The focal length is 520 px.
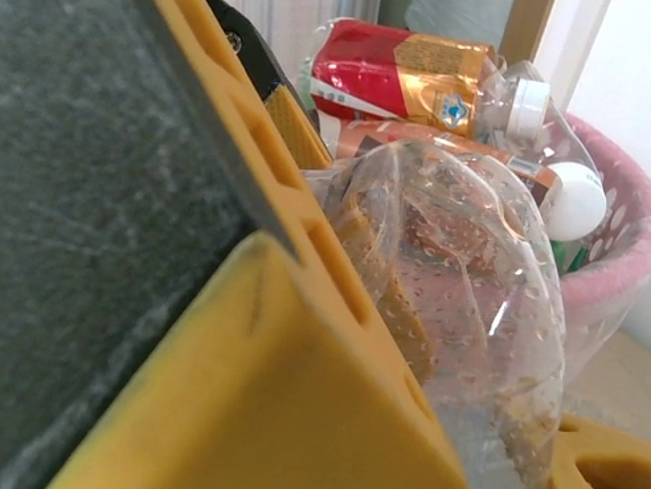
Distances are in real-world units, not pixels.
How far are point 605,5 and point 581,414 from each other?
1.343 feet

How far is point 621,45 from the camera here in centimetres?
51.4

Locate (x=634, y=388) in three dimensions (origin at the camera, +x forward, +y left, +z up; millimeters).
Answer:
(517, -316, -147)

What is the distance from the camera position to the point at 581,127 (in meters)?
0.376

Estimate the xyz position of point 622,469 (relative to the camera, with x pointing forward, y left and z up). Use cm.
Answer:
(6.8, -4.0, -3.0)

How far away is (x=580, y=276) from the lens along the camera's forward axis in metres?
0.245

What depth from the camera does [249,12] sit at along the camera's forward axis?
2.107ft

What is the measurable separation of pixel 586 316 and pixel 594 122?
0.390 metres

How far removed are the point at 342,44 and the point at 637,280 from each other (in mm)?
197

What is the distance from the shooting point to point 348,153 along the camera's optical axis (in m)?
0.256

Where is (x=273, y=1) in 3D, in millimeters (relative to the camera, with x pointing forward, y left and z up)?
(649, 65, 303)

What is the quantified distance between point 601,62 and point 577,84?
0.115 feet

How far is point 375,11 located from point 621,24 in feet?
1.066

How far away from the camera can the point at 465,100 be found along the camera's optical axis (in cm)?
25.9

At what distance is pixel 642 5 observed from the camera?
48.6cm

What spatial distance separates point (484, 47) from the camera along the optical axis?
0.262 m

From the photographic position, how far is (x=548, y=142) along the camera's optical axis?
0.890 ft

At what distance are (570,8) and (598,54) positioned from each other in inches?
2.34
